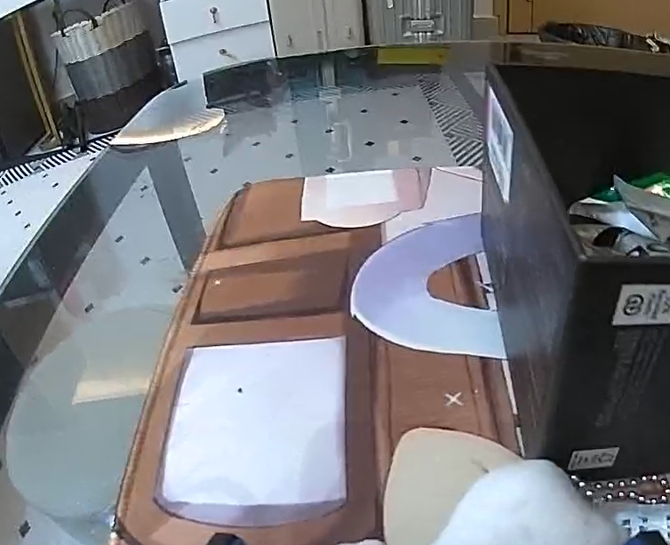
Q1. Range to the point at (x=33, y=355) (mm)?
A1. around 214 millimetres

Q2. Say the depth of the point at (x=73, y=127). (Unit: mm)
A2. around 1889 millimetres

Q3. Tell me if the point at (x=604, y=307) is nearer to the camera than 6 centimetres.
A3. no

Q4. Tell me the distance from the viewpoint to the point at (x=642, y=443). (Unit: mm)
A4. around 111 millimetres

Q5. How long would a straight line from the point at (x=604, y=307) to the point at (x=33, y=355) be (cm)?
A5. around 22.3 centimetres

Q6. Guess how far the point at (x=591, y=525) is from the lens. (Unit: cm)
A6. around 9.5 centimetres

